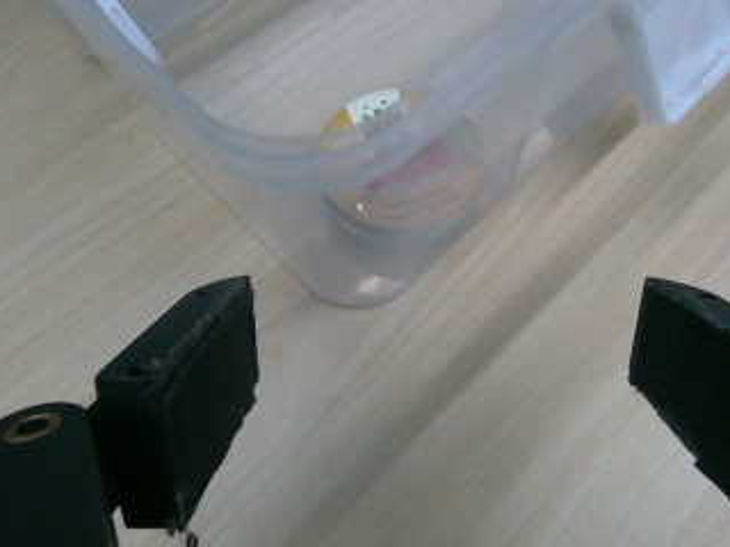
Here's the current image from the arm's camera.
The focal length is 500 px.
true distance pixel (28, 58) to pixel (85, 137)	8 centimetres.
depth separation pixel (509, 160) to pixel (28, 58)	7 centimetres.
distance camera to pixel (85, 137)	26 centimetres.
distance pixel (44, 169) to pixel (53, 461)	24 centimetres.
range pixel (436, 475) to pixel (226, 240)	13 centimetres.
